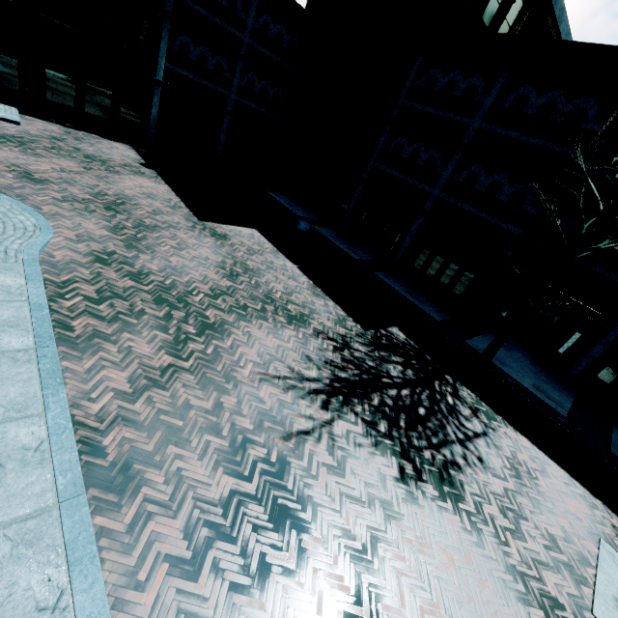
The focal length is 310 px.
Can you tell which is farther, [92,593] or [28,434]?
[28,434]

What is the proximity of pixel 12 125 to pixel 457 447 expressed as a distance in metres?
19.3

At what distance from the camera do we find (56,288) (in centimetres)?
603

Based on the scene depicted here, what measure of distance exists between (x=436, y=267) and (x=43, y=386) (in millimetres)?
13943

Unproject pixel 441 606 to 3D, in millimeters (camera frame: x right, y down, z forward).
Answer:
(1737, 3898, 4043)

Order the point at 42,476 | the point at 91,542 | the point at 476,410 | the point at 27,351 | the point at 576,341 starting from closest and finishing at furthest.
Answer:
the point at 91,542 → the point at 42,476 → the point at 27,351 → the point at 476,410 → the point at 576,341

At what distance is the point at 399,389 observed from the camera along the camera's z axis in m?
7.75

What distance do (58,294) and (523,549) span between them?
31.3 feet

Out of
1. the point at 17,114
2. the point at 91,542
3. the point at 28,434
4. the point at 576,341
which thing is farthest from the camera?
the point at 17,114

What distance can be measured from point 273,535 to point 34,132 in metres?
17.2

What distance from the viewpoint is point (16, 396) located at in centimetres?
400

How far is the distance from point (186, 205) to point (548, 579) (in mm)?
14567

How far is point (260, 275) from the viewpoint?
9969mm

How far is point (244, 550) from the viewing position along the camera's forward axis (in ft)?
12.2

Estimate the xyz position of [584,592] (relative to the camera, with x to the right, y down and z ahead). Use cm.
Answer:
(451, 464, 505)

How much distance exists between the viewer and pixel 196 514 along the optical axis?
3.82 meters

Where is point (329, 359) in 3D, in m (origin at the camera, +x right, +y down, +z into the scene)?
(0.51, 1.25, 7.64)

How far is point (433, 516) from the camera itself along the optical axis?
5121 mm

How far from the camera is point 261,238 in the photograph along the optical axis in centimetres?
1280

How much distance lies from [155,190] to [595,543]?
1653cm

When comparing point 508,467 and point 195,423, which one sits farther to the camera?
point 508,467

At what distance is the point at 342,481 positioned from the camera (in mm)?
4992

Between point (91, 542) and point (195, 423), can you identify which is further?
point (195, 423)
